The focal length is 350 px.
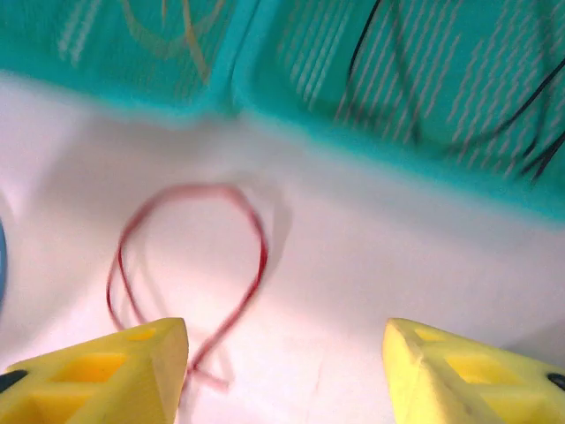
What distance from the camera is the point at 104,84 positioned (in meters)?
0.25

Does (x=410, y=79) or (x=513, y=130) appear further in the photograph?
(x=410, y=79)

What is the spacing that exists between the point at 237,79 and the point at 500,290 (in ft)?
0.80

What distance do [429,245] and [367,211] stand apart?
55 millimetres

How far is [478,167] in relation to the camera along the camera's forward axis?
0.27m

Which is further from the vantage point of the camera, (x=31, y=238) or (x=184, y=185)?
(x=31, y=238)

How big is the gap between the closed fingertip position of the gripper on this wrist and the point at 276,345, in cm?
21.5

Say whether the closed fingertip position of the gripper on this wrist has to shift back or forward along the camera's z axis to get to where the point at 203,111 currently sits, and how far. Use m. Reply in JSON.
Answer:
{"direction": "forward", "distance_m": 0.130}

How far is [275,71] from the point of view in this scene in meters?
0.24

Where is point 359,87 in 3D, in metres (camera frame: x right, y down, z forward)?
(0.069, -0.109, 0.304)

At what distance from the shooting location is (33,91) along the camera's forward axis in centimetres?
40.1

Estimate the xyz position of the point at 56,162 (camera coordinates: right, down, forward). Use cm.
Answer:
(-24.7, -5.4, 37.8)

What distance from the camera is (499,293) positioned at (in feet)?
0.85

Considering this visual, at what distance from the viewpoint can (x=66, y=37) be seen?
1.168 ft

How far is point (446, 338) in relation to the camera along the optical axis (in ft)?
0.26

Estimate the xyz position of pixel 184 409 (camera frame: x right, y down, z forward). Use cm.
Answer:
(-8.6, 17.5, 30.5)

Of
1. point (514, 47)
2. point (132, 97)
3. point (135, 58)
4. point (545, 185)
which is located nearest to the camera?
point (132, 97)

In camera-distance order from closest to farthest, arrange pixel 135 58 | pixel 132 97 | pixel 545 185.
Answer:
1. pixel 132 97
2. pixel 545 185
3. pixel 135 58

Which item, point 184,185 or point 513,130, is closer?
point 513,130

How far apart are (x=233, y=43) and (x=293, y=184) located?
5.01 inches

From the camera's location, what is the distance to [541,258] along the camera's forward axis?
0.837 ft

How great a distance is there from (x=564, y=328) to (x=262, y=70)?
0.28 meters

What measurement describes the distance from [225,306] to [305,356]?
0.266 ft

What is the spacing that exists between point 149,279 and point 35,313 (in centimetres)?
13.8

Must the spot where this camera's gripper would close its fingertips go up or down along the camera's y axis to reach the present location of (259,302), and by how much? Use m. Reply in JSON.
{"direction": "down", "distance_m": 0.045}

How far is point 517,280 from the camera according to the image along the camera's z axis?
0.26 metres

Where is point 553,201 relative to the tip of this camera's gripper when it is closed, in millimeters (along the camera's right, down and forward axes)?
(131, -39, 74)
